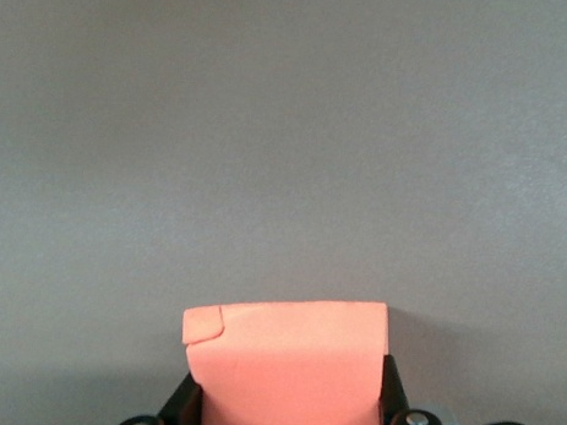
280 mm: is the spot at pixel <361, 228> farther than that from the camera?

no

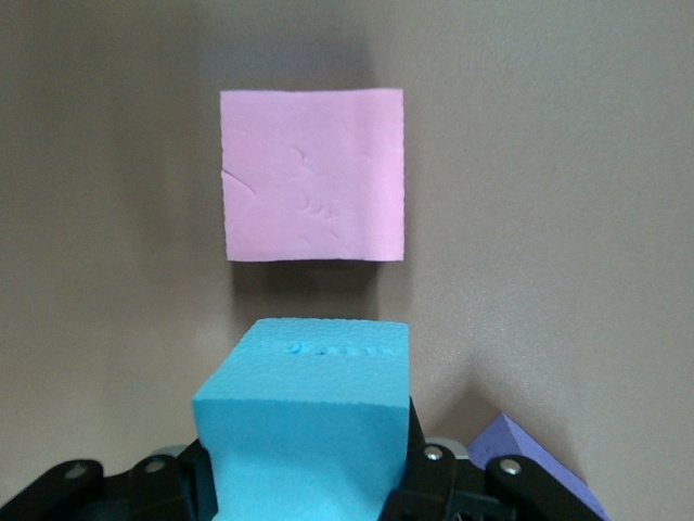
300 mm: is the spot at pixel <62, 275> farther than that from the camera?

no

